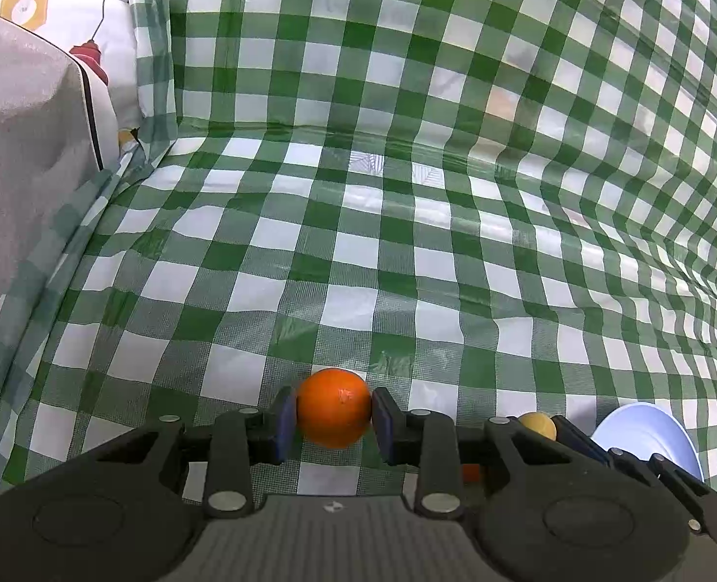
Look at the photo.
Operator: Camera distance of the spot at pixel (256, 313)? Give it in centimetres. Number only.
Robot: 20.9
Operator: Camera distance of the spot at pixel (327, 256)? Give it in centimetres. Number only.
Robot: 25.1
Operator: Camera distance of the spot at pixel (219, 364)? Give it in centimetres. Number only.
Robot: 18.6
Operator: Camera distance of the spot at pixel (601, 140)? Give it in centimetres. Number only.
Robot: 30.6
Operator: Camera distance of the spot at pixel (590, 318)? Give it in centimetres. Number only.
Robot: 26.2
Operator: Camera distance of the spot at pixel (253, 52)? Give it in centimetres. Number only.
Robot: 26.8
